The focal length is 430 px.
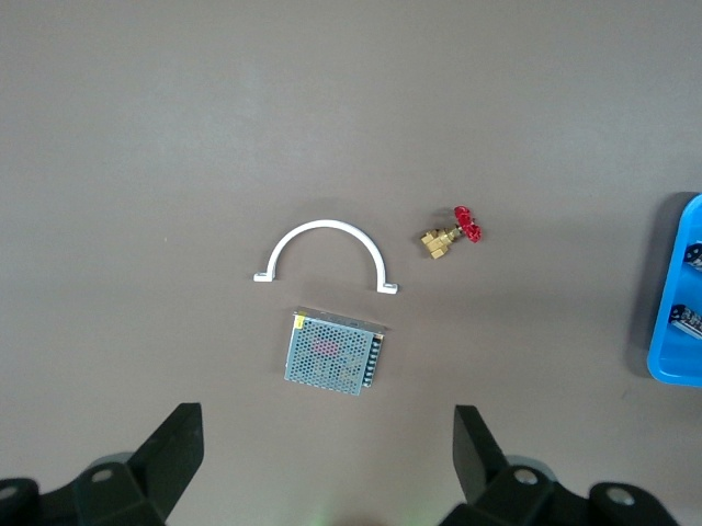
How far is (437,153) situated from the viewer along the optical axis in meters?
0.56

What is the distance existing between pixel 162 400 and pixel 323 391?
0.25 meters

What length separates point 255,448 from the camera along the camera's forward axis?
0.67m

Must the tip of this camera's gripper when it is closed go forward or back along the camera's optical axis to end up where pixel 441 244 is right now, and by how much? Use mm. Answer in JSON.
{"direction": "forward", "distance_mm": 400}

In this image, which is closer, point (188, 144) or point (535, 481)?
point (535, 481)

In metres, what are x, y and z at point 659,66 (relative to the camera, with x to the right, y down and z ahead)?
(0.380, -0.251, 0.525)

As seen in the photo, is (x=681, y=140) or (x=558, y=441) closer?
(x=681, y=140)

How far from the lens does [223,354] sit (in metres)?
0.64

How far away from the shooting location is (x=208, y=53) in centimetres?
55.3

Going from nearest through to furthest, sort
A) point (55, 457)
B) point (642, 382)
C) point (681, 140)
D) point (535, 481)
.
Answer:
point (535, 481) → point (681, 140) → point (642, 382) → point (55, 457)

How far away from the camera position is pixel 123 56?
560 millimetres

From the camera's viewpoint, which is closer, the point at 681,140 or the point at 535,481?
the point at 535,481

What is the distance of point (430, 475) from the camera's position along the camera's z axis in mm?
662

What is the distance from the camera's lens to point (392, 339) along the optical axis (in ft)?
2.03

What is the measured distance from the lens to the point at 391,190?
1.892ft

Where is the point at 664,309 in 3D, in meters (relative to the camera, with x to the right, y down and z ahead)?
(0.408, 0.055, 0.555)

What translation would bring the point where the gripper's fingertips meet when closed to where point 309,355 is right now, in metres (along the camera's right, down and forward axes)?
(-0.053, 0.062, 0.438)

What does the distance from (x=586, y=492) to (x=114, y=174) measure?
0.85 m

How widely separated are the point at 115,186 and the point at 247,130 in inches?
8.16

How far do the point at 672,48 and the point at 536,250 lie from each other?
0.953ft

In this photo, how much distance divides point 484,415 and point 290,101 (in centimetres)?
52.9

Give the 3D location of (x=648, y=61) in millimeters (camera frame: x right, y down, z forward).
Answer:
(367, -257, 525)

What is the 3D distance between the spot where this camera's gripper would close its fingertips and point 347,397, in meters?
0.50

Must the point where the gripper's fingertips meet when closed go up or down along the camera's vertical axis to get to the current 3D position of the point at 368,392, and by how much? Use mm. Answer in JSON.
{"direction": "down", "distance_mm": 126}

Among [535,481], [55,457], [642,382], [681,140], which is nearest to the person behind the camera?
[535,481]

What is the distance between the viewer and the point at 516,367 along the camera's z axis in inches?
24.32

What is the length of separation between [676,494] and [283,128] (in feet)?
2.61
